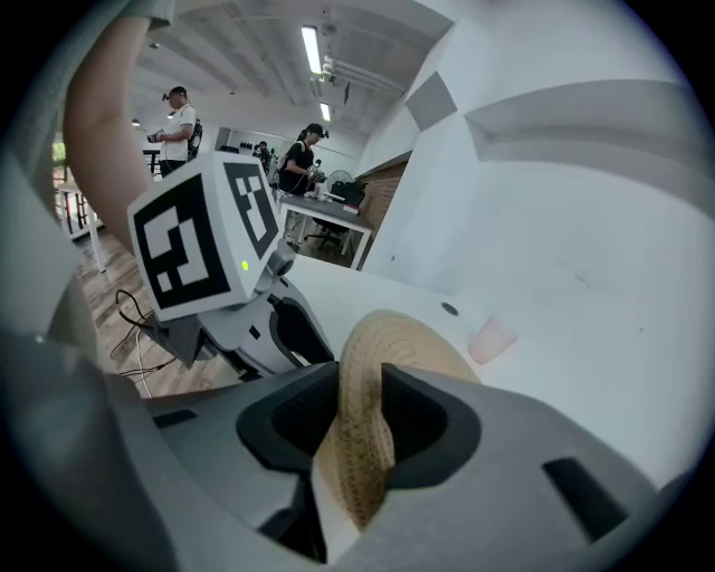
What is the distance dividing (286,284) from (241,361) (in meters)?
0.096

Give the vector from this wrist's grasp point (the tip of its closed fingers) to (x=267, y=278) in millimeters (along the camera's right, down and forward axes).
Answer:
(-58, -54, 5)

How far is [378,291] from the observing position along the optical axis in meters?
0.443

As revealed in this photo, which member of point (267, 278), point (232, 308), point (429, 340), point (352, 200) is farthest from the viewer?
point (352, 200)

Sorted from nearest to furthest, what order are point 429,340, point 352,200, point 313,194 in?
point 429,340, point 313,194, point 352,200

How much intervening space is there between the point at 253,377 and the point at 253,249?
83mm

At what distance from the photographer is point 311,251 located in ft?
7.696

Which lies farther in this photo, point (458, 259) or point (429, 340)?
point (458, 259)

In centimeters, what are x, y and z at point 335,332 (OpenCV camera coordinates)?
(-3.8, 8.6, 26.7)

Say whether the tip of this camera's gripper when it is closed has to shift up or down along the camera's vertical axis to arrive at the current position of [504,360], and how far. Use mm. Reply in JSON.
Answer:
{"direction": "down", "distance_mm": 165}

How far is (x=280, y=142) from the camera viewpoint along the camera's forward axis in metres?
3.957

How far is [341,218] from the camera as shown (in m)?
1.349

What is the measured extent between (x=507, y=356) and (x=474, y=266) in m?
0.322

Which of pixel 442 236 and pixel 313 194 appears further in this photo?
pixel 313 194

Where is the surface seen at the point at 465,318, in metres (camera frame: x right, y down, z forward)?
(0.342, 0.126, 0.481)

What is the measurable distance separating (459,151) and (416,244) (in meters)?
0.455

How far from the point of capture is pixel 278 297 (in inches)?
5.67

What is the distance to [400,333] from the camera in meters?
0.135

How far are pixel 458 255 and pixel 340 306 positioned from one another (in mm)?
551

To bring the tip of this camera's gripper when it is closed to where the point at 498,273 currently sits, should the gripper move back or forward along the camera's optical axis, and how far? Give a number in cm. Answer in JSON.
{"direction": "forward", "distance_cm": 32.9}

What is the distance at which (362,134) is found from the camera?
13.149ft

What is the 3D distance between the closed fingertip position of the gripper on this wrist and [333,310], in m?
0.211

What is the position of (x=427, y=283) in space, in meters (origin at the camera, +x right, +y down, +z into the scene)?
(0.329, 0.017, 0.773)

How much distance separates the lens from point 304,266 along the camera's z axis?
1.361 feet

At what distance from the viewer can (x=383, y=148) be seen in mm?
1996

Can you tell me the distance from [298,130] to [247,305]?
235.91 inches
